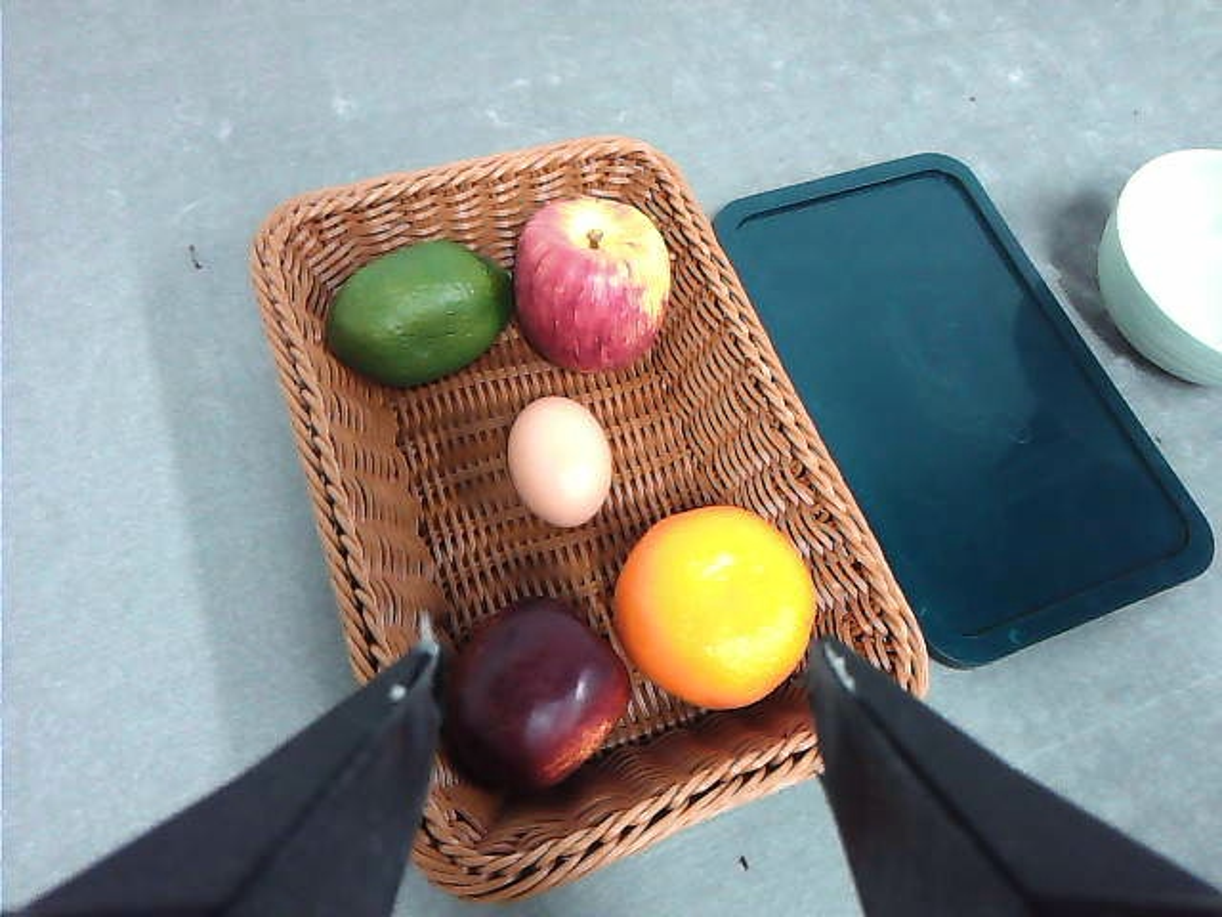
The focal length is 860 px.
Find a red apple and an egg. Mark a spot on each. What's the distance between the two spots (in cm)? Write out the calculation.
Red apple: at (592, 272), depth ≈ 36.3 cm
Egg: at (558, 440), depth ≈ 36.2 cm
Gap in the image plane ≈ 7.2 cm
Depth gap = 36.3 − 36.2 = 0.1 cm
Total distance = √(gap in the image plane² + depth gap²) = √(7.2² + 0.1²) = 7.2 cm
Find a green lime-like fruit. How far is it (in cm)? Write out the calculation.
Position in the image: (426, 306)
Edges: (384, 383), (454, 243)
Size in pixels = √((454 − 384)² + (383 − 243)²) = 157 px
Real size ≈ 6.9 cm
Distance from the camera = focal length × real size / size in pixels = 860 × 6.9 / 157 = 37.8 cm
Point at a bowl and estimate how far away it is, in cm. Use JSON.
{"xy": [1159, 249], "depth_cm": 50.8}
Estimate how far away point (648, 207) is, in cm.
42.0
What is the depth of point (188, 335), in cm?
42.3
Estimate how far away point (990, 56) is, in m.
0.57
